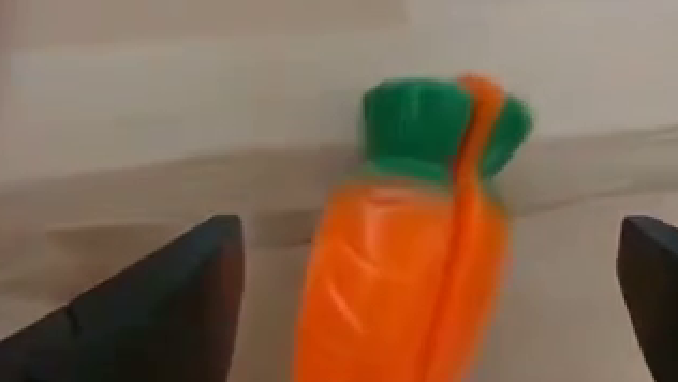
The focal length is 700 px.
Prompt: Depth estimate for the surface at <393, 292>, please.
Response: 12.5 cm

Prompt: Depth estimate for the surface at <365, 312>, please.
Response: 12.4 cm

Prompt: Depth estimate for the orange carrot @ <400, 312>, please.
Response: 12.4 cm

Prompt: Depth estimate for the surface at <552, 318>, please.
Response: 16.5 cm

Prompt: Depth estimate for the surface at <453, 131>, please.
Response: 14.0 cm

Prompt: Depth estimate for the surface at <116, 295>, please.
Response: 8.0 cm

